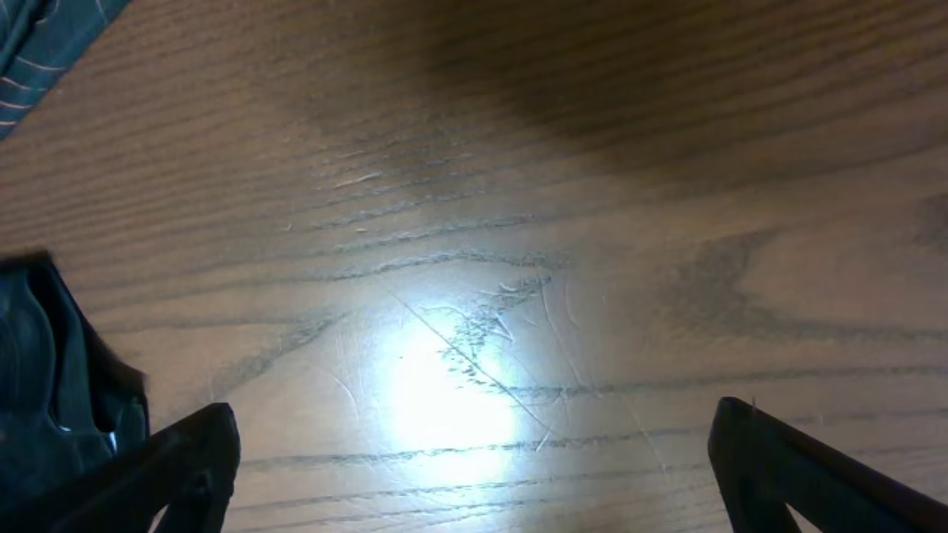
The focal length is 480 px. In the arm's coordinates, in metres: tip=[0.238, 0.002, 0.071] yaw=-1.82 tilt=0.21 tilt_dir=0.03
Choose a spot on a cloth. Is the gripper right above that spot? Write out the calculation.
Cloth: pixel (51, 28)
Going straight down, the gripper lands at: (484, 307)
Gap right in the picture ≈ -0.150 m
Gap up in the picture ≈ 0.097 m
Picture right, in the arm's axes = (cos(yaw), sin(yaw)) = (cos(-1.82), sin(-1.82)) = (-0.247, -0.969)
Picture up, in the arm's axes = (-sin(yaw), cos(yaw)) = (0.969, -0.247)
Move = gap right * picture right + gap up * picture up = -0.150 * (-0.247, -0.969) + 0.097 * (0.969, -0.247) = (0.131, 0.121) m
New position = tip + move = (0.238, 0.002) + (0.131, 0.121) = (0.369, 0.123) m
Distance to move = sqrt(0.131^2 + 0.121^2) = 0.178 m
Lined up (within 0.02 m)? 0.178 >= 0.02, so no
